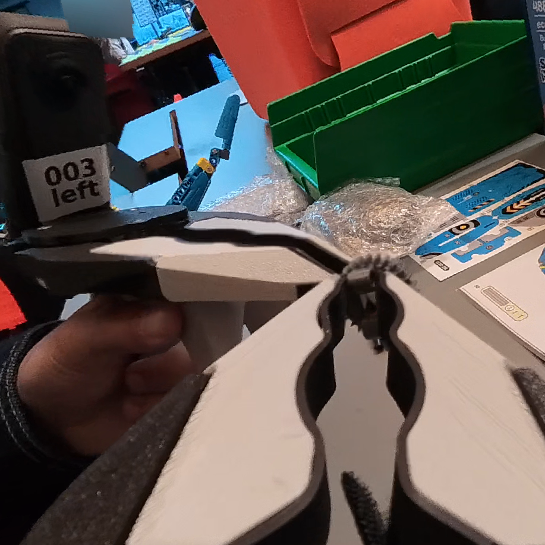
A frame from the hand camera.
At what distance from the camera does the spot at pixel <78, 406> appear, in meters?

The camera is 0.249 meters from the spot at pixel <78, 406>.

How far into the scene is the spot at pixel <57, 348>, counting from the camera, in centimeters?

I'd estimate 23.5 centimeters.

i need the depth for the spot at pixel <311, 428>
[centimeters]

Close to 8.0 centimeters.

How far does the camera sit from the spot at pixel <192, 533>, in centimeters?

6.5 centimeters, roughly.

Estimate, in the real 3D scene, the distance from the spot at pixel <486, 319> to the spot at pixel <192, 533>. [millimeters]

289 millimeters

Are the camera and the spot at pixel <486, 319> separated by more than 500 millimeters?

Nope.

